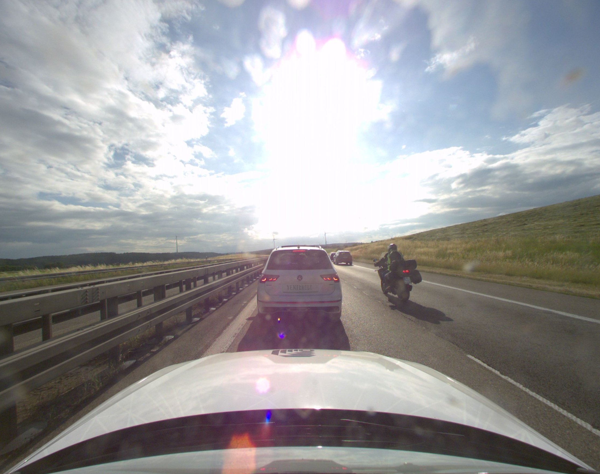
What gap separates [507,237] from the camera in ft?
110

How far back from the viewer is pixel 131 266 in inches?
1005

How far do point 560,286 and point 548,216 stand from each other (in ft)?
172

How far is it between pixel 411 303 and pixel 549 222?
48059 millimetres

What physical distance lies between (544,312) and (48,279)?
26021 mm

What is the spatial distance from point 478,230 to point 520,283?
5112 centimetres

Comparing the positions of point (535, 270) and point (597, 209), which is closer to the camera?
point (535, 270)

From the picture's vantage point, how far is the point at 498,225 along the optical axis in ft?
180

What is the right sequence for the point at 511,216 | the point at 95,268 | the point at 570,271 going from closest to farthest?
1. the point at 570,271
2. the point at 95,268
3. the point at 511,216

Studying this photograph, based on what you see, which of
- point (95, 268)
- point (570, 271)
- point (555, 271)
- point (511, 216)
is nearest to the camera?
point (570, 271)

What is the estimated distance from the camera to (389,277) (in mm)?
8002

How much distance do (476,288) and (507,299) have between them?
105 inches

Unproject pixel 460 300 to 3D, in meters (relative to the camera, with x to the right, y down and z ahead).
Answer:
(4.72, 1.87, 7.90)

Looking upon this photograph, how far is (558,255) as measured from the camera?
17.8 meters

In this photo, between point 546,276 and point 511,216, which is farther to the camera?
point 511,216

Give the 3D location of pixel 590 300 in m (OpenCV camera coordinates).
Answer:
(8.57, 1.88, 8.09)

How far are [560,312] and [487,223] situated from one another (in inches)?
2630

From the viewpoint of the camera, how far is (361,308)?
6.86 metres

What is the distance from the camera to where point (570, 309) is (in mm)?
6888

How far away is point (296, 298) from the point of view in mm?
5327

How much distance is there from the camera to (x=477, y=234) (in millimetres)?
49050

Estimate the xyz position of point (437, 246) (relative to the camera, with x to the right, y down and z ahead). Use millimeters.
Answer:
(21631, 1504, 42736)

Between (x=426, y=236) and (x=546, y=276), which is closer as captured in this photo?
(x=546, y=276)
